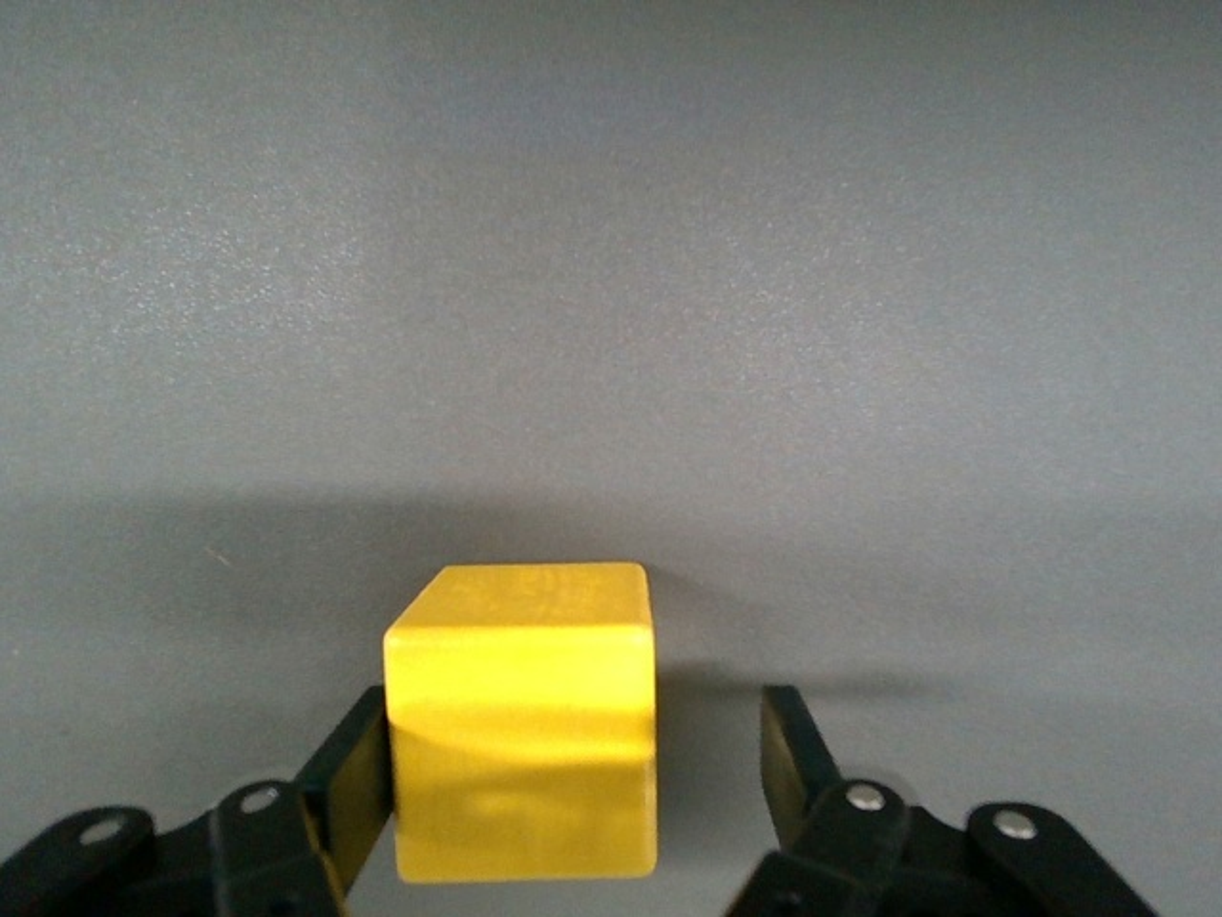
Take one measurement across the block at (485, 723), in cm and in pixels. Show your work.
True size: about 4.7 cm
Opposite edges: (390, 726), (655, 719)
Size in pixels = sqrt((655 - 390)^2 + (726 - 719)^2) = 265 px
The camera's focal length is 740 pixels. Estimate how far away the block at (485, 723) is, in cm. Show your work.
Distance from the camera = focal length * true size / size in pixels = 740 * 4.7 / 265 = 13.1 cm
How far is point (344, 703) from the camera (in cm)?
18.5
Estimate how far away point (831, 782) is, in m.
0.12
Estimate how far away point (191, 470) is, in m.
0.18
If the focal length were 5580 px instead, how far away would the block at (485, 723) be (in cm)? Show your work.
Distance from the camera = focal length * true size / size in pixels = 5580 * 4.7 / 265 = 99.0 cm
